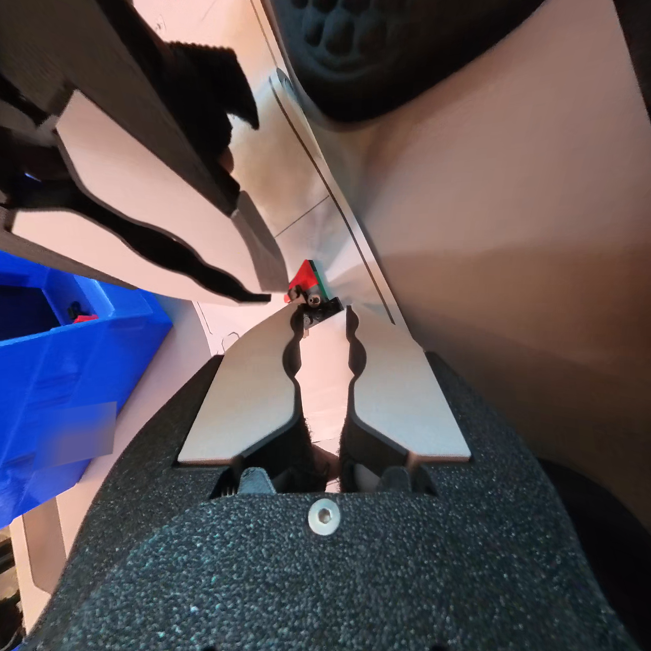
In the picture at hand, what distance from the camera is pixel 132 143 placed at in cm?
6.9

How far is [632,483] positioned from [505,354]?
2.42 inches

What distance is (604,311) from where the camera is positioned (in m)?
0.104

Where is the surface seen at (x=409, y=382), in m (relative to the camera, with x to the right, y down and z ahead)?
(0.025, 0.017, 0.083)

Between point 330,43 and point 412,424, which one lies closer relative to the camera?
point 412,424

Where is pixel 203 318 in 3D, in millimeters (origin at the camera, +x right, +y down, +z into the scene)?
(-89, -5, 202)

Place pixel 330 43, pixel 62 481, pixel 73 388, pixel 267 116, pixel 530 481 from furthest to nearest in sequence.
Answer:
pixel 62 481, pixel 73 388, pixel 267 116, pixel 330 43, pixel 530 481

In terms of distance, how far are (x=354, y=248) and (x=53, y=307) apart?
1.160 feet

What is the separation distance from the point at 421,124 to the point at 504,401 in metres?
0.132

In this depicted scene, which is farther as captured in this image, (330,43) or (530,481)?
(330,43)

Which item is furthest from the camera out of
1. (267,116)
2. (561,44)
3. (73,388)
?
(73,388)

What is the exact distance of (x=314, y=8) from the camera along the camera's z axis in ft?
0.423

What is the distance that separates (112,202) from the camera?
0.082 m

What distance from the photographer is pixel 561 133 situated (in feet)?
0.349

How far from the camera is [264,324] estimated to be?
0.363 ft

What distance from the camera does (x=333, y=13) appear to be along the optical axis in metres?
0.125

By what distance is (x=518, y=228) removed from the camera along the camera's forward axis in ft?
0.375

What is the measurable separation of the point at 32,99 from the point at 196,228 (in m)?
0.041

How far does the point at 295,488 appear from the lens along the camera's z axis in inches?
6.04

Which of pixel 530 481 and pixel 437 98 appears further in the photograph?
pixel 437 98

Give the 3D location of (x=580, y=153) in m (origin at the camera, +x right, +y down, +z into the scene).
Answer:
(0.096, -0.065, 0.104)

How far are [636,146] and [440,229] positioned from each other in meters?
0.067

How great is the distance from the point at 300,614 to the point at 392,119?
174 millimetres
